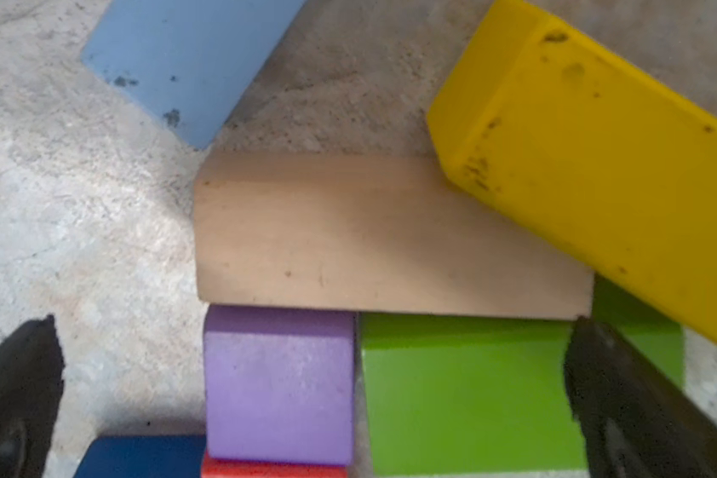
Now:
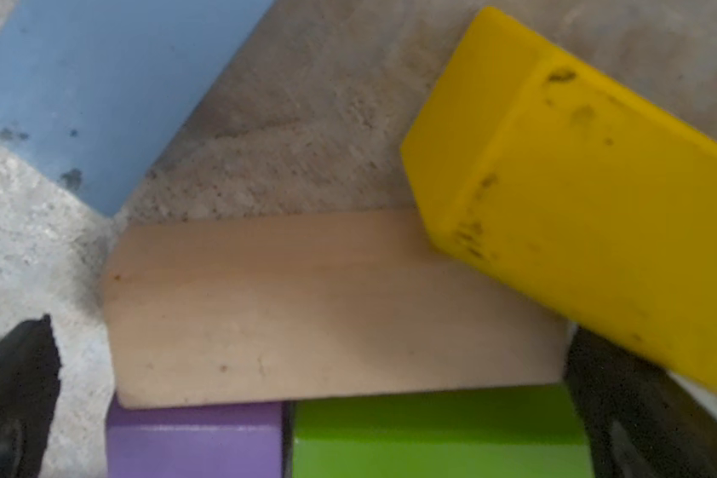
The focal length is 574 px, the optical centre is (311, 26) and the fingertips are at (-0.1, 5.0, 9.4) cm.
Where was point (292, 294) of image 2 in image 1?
[351, 213]
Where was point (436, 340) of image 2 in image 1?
[474, 256]
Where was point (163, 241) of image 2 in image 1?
[243, 163]
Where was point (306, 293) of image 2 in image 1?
[363, 212]
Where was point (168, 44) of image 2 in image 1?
[248, 2]
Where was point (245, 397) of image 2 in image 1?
[305, 303]
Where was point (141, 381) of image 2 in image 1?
[218, 279]
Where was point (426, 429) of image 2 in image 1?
[466, 334]
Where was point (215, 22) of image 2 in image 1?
out of view
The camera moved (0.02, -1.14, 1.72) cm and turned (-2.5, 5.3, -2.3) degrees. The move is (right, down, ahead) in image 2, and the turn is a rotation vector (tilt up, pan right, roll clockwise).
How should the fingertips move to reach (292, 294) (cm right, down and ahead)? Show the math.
Match in image 1: (351, 213)
Lens distortion: small
Without the rotation = (351, 213) rotated by (2.5, -5.3, 2.3) degrees = (291, 186)
Parallax in y = 186 - 294 = -108 px
Pixels from centre = 186 - 26 = 160 px
Depth = (focal length * move down - pixels from centre * move ahead) / parallax = (574 * (-1.14) - 160 * 1.72) / (-108) = (-654.36 - 275.2) / (-108) = -929.56 / (-108) = 8.6 cm
Right of the camera: about -0.3 cm
Down from the camera: about 3.7 cm
From the fingertips = (right, down, depth) - fingertips = (-0.3, 3.7, 8.6) - (-0.1, 5.0, 9.4) = (-0.2, -1.3, -0.8) cm
Would closing now pinch that exact spot? maybe
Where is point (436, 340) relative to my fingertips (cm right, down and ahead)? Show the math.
Match in image 1: (474, 256)
Lens distortion: small
Without the rotation = (474, 256) rotated by (2.5, -5.3, 2.3) degrees = (407, 228)
Parallax in y = 228 - 340 = -112 px
Pixels from centre = 228 - 26 = 202 px
Depth = (focal length * move down - pixels from centre * move ahead) / parallax = (574 * (-1.14) - 202 * 1.72) / (-112) = (-654.36 - 347.44) / (-112) = -1001.8 / (-112) = 8.9 cm
Right of the camera: about 2.0 cm
Down from the camera: about 4.6 cm
From the fingertips = (right, down, depth) - fingertips = (2.0, 4.6, 8.9) - (-0.1, 5.0, 9.4) = (2.1, -0.4, -0.5) cm
Would closing now pinch that exact spot? maybe
